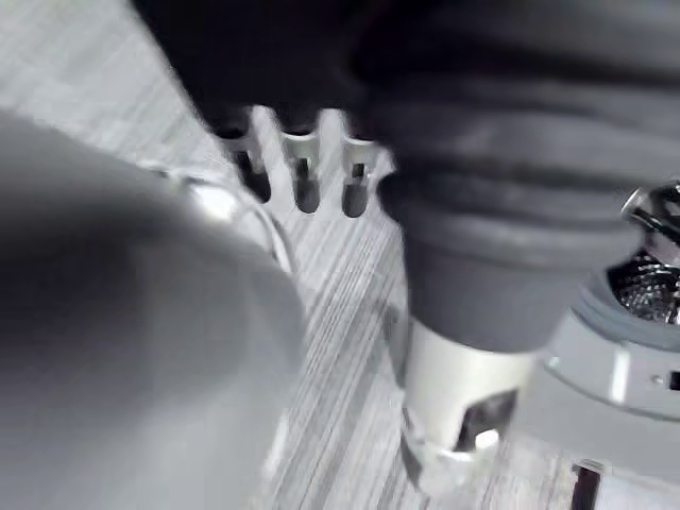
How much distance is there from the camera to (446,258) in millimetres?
62

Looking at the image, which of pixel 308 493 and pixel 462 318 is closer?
pixel 462 318

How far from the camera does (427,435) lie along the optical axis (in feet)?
0.45

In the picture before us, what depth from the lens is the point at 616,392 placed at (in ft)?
1.03

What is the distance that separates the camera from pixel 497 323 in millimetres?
73

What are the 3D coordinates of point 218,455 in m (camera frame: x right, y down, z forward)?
(-0.043, 0.063, 0.107)

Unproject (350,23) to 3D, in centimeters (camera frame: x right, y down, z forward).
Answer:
(0.0, -3.4, 4.5)

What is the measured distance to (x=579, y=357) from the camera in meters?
0.36

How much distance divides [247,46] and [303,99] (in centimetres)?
2.6

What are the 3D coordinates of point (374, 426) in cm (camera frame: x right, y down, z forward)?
(5.1, 30.1, 59.8)

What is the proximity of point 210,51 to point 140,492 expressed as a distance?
0.11m

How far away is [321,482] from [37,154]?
2.026 ft

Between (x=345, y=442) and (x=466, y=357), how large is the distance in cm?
55.6

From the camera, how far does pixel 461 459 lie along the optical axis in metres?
0.14

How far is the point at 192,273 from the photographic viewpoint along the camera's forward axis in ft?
0.37

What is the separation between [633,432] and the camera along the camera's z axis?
0.29 m

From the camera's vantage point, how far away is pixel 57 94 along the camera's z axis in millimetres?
545

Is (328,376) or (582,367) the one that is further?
(328,376)

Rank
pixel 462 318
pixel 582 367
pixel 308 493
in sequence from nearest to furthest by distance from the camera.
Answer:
pixel 462 318 < pixel 582 367 < pixel 308 493

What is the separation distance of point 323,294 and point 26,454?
0.55 metres

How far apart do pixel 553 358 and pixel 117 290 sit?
448 mm

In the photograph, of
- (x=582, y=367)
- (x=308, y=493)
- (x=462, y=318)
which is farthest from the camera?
(x=308, y=493)
